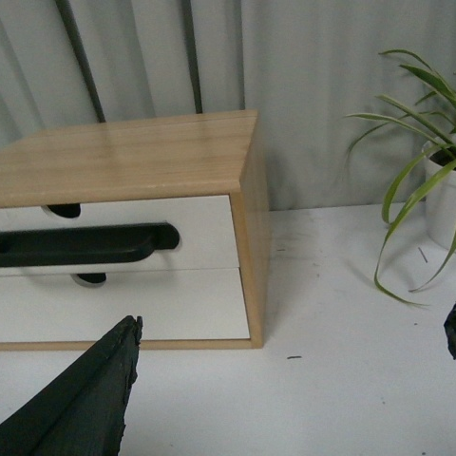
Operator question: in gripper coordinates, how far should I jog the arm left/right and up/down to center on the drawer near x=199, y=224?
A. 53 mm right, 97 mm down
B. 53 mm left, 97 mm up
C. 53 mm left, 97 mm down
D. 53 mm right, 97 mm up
C

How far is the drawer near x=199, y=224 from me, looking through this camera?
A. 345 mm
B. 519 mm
A

